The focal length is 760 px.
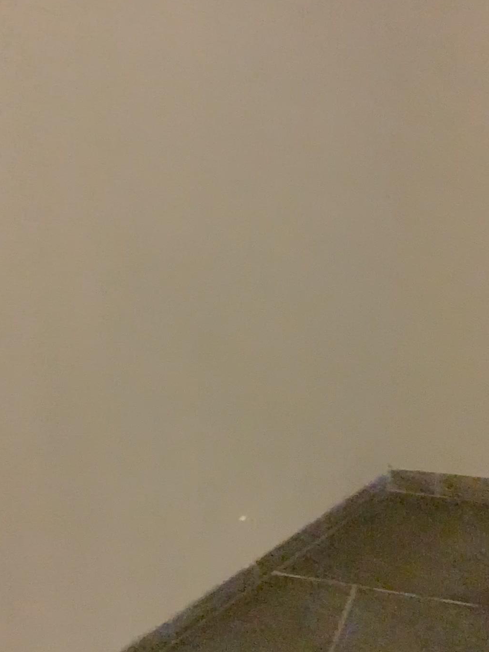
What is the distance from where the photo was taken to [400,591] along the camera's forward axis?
1.99 m

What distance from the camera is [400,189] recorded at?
227cm

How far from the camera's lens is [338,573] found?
2087 mm

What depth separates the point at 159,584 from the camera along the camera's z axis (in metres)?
1.84

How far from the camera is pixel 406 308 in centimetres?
238

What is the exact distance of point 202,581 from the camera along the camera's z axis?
196 centimetres

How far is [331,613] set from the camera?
75.7 inches

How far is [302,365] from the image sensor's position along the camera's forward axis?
2.14 metres

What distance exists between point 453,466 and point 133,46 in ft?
5.45

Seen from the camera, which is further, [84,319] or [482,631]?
[482,631]

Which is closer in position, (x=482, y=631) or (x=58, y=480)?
(x=58, y=480)

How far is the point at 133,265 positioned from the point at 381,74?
1.02m

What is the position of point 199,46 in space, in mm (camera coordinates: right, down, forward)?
(-99, -608, 1674)

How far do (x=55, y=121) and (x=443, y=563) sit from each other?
1536 millimetres

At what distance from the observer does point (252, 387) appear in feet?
6.52

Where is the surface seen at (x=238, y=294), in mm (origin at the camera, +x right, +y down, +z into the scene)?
(-15, -79, 1889)

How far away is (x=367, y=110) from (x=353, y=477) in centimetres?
113

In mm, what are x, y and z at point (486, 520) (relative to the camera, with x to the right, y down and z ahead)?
(737, 593, 2304)

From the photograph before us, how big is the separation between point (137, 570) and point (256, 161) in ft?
3.32

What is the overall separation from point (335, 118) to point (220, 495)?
1.05m
